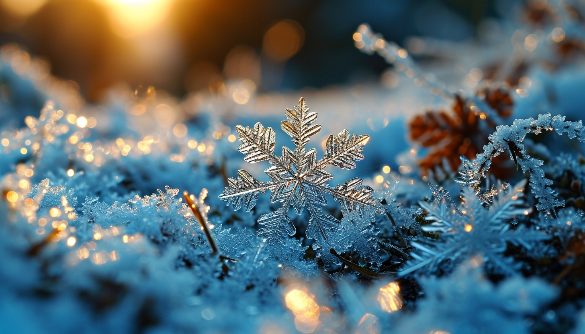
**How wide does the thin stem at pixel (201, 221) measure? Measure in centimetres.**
Approximately 0.1 cm.

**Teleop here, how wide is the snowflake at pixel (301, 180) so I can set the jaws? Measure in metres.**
Something like 0.022 m.

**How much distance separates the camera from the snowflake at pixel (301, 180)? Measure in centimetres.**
Close to 6.5 cm.

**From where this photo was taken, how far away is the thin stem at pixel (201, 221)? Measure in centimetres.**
Roughly 6.1 cm.

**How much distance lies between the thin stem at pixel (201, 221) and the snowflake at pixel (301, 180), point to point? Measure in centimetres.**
Around 1.7 cm.

